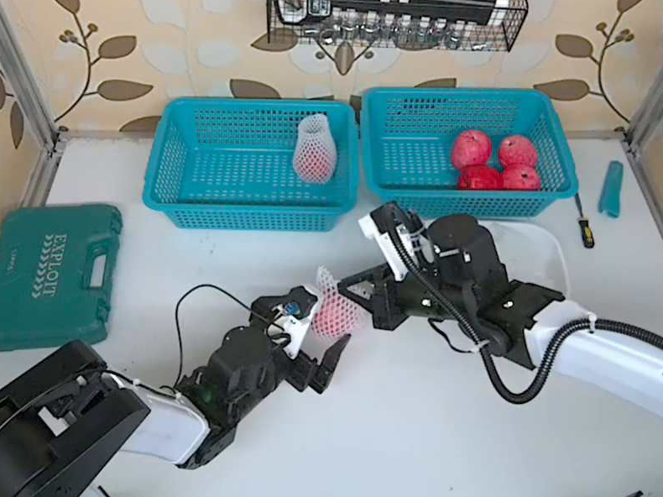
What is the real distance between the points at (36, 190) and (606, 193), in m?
1.082
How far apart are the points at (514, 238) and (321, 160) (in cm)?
35.5
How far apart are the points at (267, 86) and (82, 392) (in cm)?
76.2
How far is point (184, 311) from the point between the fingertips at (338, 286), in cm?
20.7
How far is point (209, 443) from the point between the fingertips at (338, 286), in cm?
26.0
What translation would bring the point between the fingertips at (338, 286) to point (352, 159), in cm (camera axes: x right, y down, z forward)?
3.6, -18.6, 23.2
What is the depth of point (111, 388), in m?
0.526
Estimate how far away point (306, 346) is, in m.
0.782
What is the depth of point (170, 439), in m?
0.611
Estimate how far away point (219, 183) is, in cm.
116.1
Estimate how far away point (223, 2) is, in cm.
102.9
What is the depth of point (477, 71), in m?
1.147
